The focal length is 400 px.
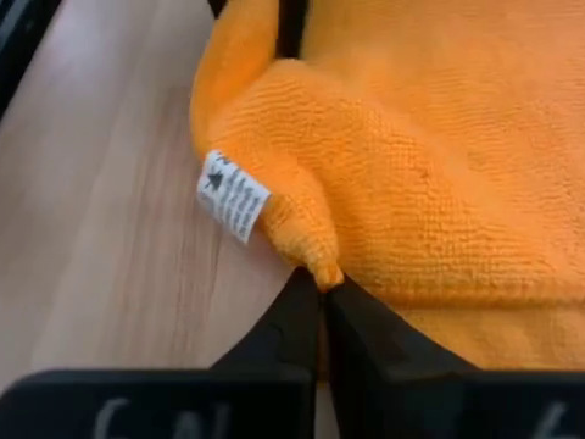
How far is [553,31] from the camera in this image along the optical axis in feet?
0.462

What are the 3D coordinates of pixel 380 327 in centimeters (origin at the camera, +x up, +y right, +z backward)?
(-2.0, 1.6, -7.2)

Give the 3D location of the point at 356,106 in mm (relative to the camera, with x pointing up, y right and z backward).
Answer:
(33, 18, -114)

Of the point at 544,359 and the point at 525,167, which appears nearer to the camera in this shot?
the point at 544,359

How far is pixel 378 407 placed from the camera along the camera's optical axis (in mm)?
62

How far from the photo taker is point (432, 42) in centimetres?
14.2

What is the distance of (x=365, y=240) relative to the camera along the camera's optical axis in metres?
0.105

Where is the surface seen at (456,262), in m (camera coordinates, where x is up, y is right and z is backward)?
(-0.011, 0.041, -0.099)

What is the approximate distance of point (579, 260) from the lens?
0.338ft

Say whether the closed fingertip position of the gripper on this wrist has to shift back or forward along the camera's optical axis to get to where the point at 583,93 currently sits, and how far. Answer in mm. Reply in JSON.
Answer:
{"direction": "forward", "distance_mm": 21}

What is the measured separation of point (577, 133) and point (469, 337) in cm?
7.6

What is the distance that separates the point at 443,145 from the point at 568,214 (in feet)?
0.130

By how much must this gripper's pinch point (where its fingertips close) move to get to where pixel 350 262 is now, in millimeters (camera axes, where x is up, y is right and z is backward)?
(7, 6, 4)

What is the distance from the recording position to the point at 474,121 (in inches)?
5.03

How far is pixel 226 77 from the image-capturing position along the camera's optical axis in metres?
0.123

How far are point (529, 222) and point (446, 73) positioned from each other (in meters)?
0.060

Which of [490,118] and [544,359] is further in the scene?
[490,118]

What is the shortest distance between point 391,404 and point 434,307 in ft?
0.171

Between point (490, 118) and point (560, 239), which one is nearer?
point (560, 239)

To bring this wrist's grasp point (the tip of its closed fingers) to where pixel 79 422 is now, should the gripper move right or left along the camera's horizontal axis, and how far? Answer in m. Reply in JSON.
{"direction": "left", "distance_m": 0.028}

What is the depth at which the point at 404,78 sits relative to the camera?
0.136 metres

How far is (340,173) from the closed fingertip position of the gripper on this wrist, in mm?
32

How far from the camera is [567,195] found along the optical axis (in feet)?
0.376

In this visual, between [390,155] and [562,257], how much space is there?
0.052m

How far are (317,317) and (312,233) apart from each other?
2.7 cm
